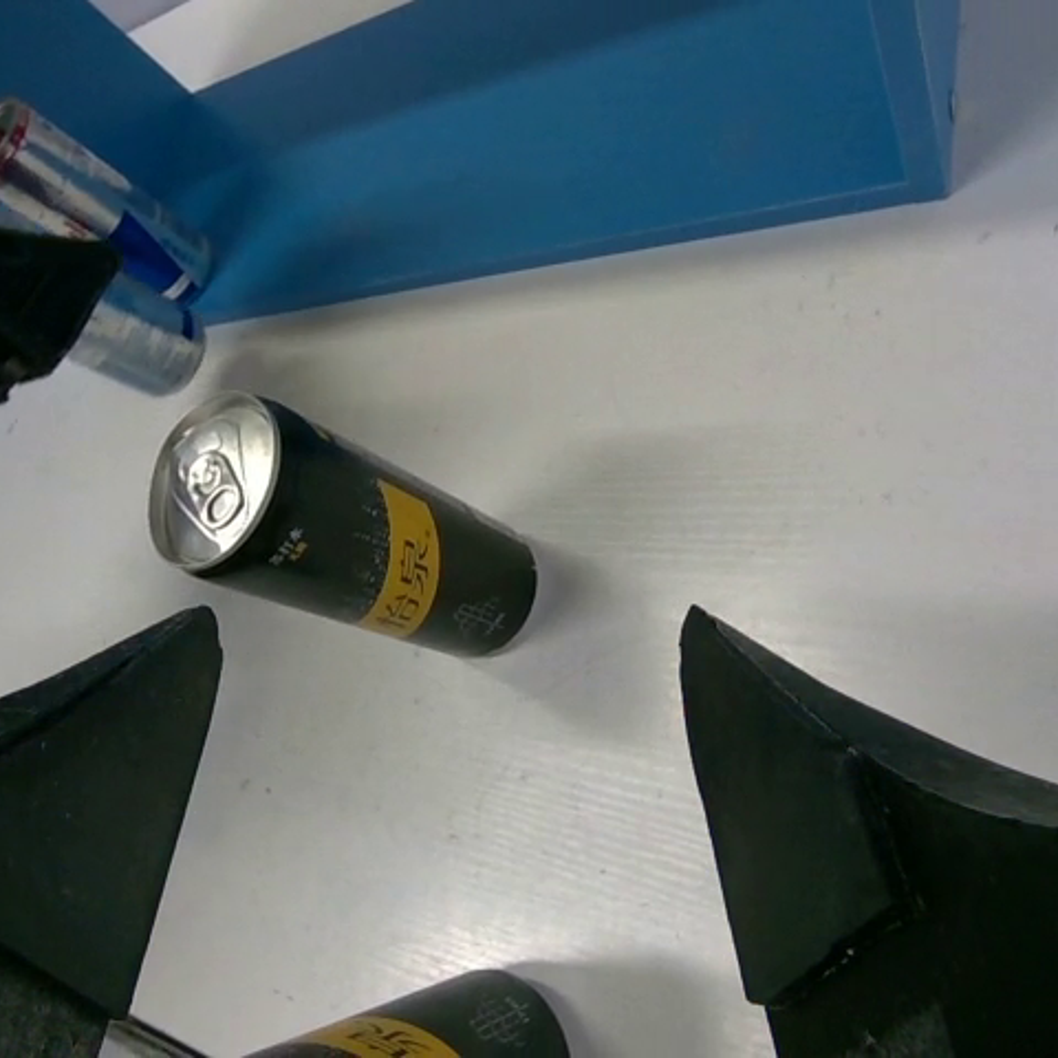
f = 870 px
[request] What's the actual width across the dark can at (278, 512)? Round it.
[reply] 5 cm
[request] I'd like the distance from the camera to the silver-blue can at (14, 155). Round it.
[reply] 44 cm
